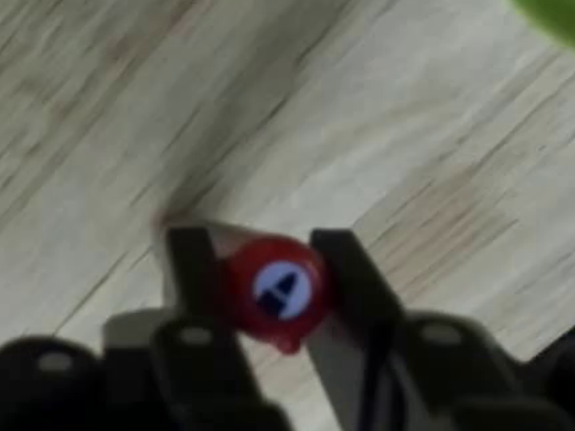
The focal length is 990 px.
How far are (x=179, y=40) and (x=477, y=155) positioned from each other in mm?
110

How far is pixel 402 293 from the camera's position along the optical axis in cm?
34.5

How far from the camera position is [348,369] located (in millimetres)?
152

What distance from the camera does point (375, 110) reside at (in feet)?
0.932

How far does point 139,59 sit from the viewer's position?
0.242 meters

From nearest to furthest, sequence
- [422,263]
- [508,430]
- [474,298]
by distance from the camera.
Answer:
1. [508,430]
2. [422,263]
3. [474,298]

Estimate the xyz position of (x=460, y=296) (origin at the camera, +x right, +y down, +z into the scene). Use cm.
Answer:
(5.7, 2.7, 35.8)

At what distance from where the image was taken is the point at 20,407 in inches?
4.24

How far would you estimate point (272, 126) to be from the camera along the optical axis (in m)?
0.273

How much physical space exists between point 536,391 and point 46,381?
6.2cm

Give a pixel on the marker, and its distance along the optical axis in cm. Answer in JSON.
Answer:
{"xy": [281, 290], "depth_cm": 15.8}

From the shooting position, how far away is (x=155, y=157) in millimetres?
265

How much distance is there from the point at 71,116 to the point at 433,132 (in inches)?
4.29

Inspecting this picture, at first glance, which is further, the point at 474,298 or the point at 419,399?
the point at 474,298

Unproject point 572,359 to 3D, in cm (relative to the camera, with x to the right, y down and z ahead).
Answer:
(3.4, 1.8, 13.1)

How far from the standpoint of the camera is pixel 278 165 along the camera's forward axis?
28.4 cm

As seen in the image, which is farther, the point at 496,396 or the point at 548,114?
the point at 548,114
